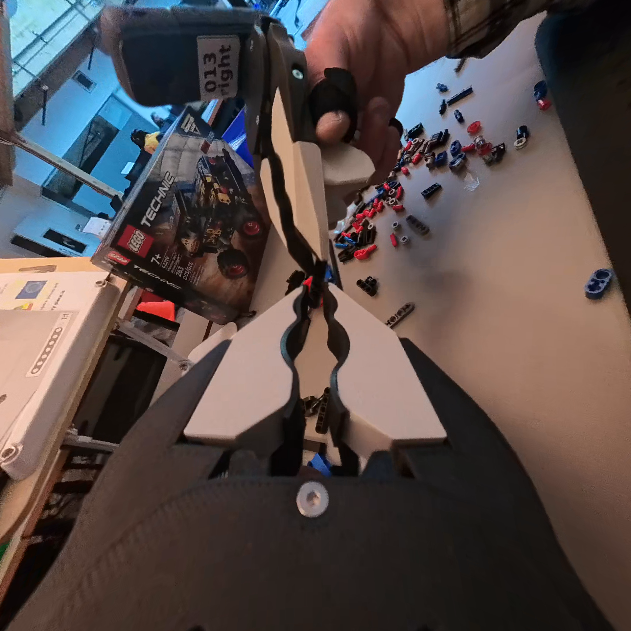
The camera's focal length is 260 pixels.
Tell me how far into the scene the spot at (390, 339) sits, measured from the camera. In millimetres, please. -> 94
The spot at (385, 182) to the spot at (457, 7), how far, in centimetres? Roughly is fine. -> 14
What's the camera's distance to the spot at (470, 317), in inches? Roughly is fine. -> 7
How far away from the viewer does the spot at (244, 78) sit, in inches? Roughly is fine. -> 8
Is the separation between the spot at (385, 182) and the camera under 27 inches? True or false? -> True.
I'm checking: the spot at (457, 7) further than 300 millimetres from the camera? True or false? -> False.
